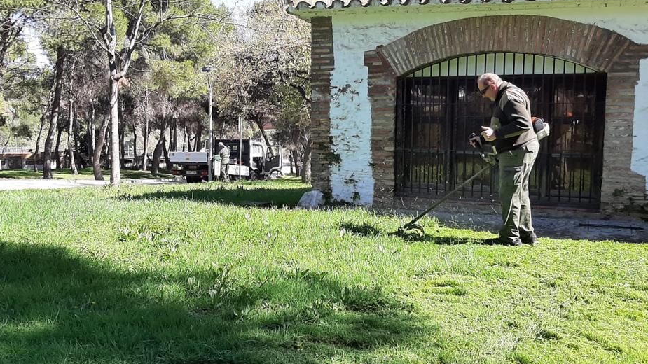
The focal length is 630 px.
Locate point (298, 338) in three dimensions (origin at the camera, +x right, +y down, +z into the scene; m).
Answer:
(-0.14, 0.84, 3.36)

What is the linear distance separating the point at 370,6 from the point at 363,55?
699mm

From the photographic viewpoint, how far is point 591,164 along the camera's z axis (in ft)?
27.9

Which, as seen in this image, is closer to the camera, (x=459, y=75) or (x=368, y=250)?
(x=368, y=250)

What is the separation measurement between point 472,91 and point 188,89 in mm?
16363

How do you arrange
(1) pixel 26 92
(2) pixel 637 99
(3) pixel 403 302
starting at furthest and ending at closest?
1. (1) pixel 26 92
2. (2) pixel 637 99
3. (3) pixel 403 302

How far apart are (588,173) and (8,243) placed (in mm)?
7049

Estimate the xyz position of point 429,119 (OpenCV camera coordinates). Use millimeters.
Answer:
(1510, -899, 9082)

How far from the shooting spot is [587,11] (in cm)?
800

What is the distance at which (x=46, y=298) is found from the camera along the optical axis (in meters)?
3.85

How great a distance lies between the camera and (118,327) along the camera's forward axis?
3.31 metres

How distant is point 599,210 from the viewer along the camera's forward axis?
824 centimetres

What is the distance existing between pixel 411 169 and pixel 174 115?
25.0 meters

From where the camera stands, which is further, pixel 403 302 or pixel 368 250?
pixel 368 250

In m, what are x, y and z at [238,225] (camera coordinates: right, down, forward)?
(-0.88, 0.45, 6.48)

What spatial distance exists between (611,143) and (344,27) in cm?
383

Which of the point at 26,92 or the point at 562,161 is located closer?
the point at 562,161

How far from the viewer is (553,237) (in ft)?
22.8

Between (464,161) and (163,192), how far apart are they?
4.96m

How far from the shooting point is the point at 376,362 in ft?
10.1

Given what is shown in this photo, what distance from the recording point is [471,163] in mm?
8942

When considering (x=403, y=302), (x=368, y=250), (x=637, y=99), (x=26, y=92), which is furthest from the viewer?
(x=26, y=92)

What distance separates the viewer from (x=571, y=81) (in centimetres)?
852
